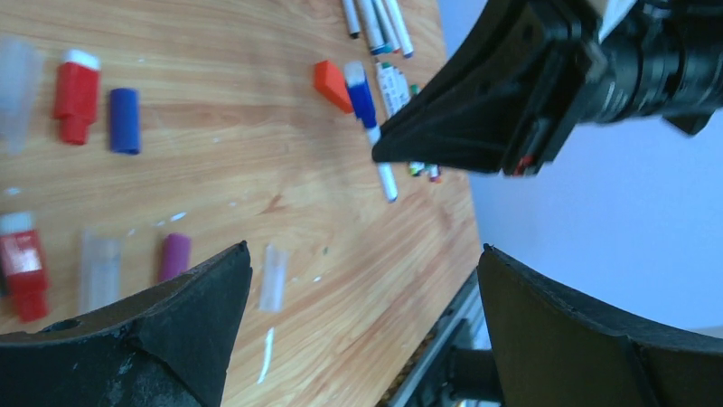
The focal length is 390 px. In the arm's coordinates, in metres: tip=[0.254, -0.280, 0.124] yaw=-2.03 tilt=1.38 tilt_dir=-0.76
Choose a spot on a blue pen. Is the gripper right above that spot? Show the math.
Blue pen: at (357, 84)
Spot straight below the gripper: (179, 275)
Offset right in the picture ≈ 0.022 m
Offset up in the picture ≈ 0.097 m
Picture right, in the arm's axes = (cos(yaw), sin(yaw)) = (cos(-2.03), sin(-2.03)) = (-0.443, -0.896)
Picture up, in the arm's axes = (-sin(yaw), cos(yaw)) = (0.896, -0.443)
Move = offset right × picture right + offset up × picture up = 0.022 × (-0.443, -0.896) + 0.097 × (0.896, -0.443) = (0.077, -0.063) m
Goal = tip + move = (0.254, -0.280) + (0.077, -0.063) = (0.331, -0.343) m
Distance to move = √(0.077² + (-0.063)²) = 0.099 m
Lined up (within 0.02 m)? 0.099 ≥ 0.02, so no
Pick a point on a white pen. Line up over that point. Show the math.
White pen: at (402, 37)
Spot straight below the gripper: (179, 275)
Offset right in the picture ≈ 0.240 m
Offset up in the picture ≈ 0.335 m
Picture right, in the arm's axes = (cos(yaw), sin(yaw)) = (cos(-2.03), sin(-2.03)) = (-0.443, -0.896)
Picture up, in the arm's axes = (-sin(yaw), cos(yaw)) = (0.896, -0.443)
Move = offset right × picture right + offset up × picture up = 0.240 × (-0.443, -0.896) + 0.335 × (0.896, -0.443) = (0.194, -0.363) m
Goal = tip + move = (0.254, -0.280) + (0.194, -0.363) = (0.448, -0.643) m
Distance to move = √(0.194² + (-0.363)²) = 0.412 m
Lined up to begin with (within 0.02 m)? 0.412 ≥ 0.02, so no
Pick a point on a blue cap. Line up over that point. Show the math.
Blue cap: at (123, 96)
Spot straight below the gripper: (179, 275)
Offset right in the picture ≈ -0.051 m
Offset up in the picture ≈ 0.076 m
Picture right, in the arm's axes = (cos(yaw), sin(yaw)) = (cos(-2.03), sin(-2.03)) = (-0.443, -0.896)
Picture up, in the arm's axes = (-sin(yaw), cos(yaw)) = (0.896, -0.443)
Move = offset right × picture right + offset up × picture up = -0.051 × (-0.443, -0.896) + 0.076 × (0.896, -0.443) = (0.091, 0.012) m
Goal = tip + move = (0.254, -0.280) + (0.091, 0.012) = (0.345, -0.268) m
Distance to move = √(0.091² + 0.012²) = 0.092 m
Lined up to begin with (within 0.02 m)? 0.092 ≥ 0.02, so no
